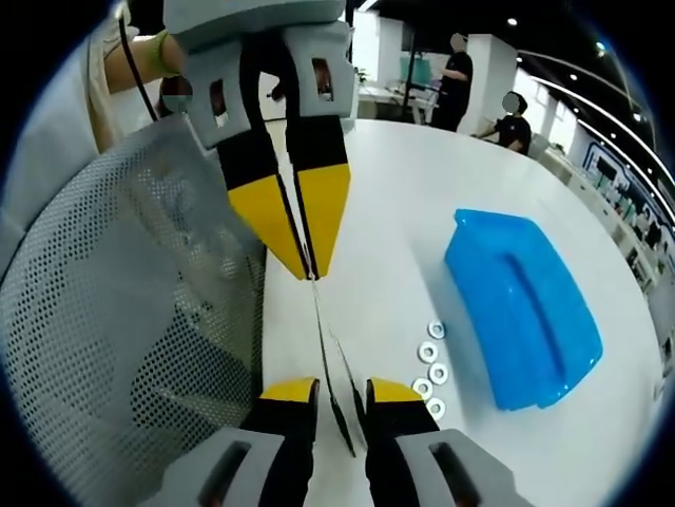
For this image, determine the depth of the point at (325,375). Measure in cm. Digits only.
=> 13.4
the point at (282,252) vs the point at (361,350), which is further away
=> point at (361,350)
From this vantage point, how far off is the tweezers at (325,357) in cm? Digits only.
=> 14.2
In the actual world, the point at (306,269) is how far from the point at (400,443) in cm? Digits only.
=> 7.6
